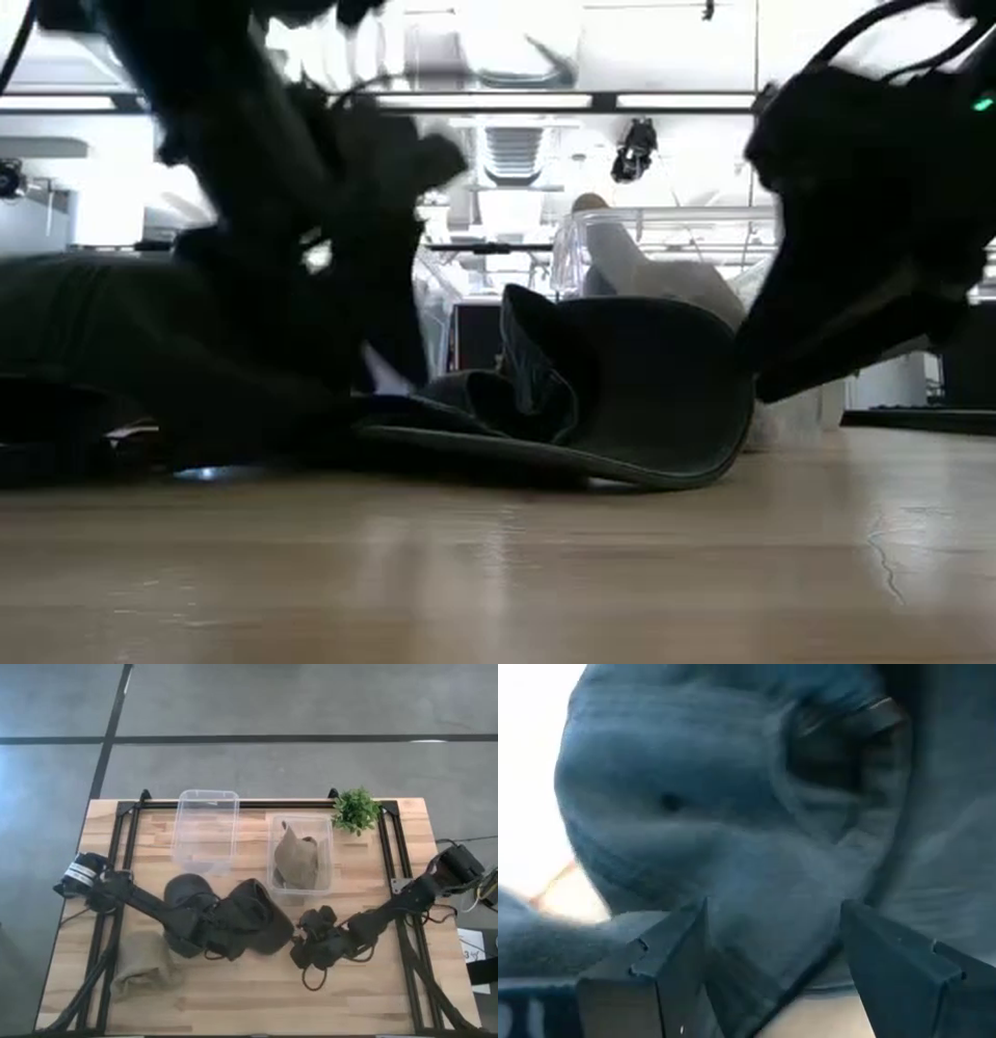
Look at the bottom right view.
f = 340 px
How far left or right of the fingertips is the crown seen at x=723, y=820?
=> left: 2.1 cm
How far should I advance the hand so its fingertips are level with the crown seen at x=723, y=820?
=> 5.0 cm
